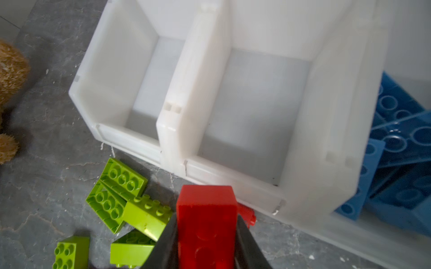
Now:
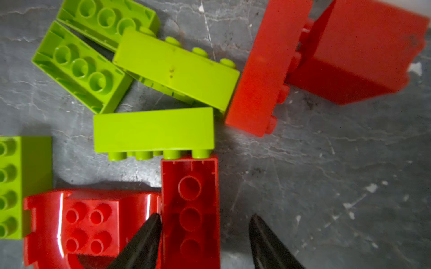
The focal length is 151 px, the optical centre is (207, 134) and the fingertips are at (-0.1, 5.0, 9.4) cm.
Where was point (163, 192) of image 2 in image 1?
out of view
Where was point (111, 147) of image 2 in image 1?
[118, 260]
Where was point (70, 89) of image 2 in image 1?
[102, 217]
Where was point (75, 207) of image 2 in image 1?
out of view
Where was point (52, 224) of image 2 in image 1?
out of view
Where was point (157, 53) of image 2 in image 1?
[139, 215]
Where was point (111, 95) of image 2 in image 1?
[121, 220]
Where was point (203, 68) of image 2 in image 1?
[158, 226]
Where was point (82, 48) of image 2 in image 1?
[109, 193]
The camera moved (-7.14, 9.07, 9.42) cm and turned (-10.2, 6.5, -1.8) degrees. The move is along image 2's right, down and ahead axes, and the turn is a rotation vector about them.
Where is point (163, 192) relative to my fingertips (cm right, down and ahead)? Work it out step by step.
Same point in image 1: out of view, so can't triangulate
Depth by eye ~ 8.3 cm
Right of the camera ~ -2.4 cm
Down from the camera ~ 3.0 cm
Offset = (right, down, depth) - fingertips = (-2.4, 3.0, 8.3) - (-0.1, 5.0, 9.4) = (-2.3, -2.0, -1.1) cm
Between the fingers? no
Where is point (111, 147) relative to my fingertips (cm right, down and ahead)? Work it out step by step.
Same point in image 1: (118, 260)
Lens distortion: small, but non-square pixels can throw off triangulation
Depth by eye ~ 8.0 cm
Right of the camera = (x - centre x) * depth / focal length = (111 - 207) * 8.0 / 151 = -5.1 cm
Down from the camera = (y - centre y) * depth / focal length = (147 - 134) * 8.0 / 151 = 0.7 cm
Offset = (right, down, depth) - fingertips = (-5.1, 0.7, 8.0) - (-0.1, 5.0, 9.4) = (-5.0, -4.3, -1.4) cm
Between the fingers? no
